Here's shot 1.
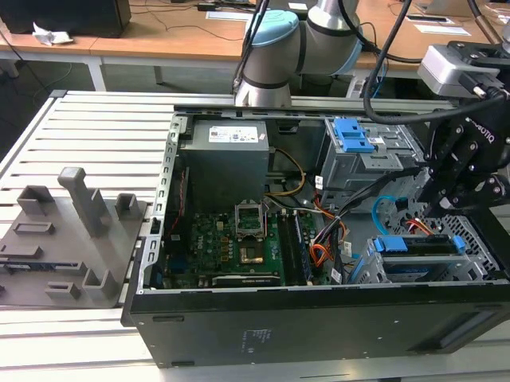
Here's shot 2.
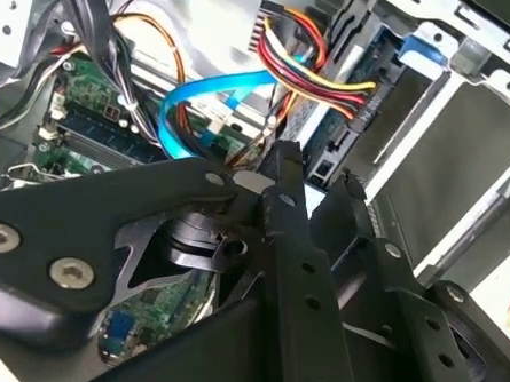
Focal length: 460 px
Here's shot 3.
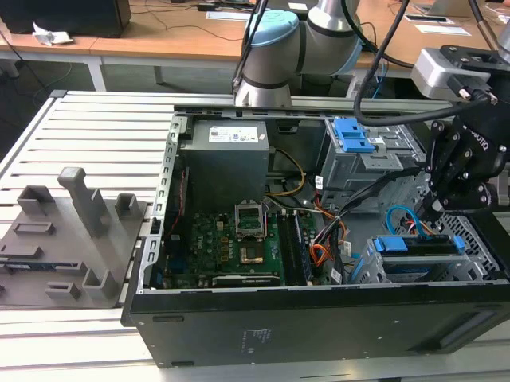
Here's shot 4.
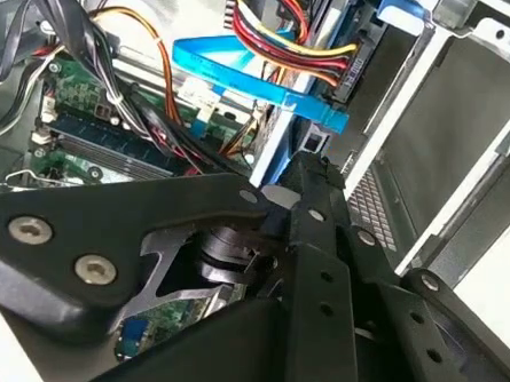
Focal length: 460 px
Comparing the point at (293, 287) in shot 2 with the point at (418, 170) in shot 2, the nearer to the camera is the point at (293, 287) in shot 2.
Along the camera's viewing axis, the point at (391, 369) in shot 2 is 82 millimeters out.
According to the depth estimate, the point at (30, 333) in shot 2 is 65 millimeters from the camera.
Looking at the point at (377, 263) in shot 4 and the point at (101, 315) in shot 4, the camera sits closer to the point at (101, 315) in shot 4.
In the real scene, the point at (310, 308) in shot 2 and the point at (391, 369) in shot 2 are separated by 21 millimeters, point to point.
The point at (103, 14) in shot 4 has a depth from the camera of 299 millimeters.
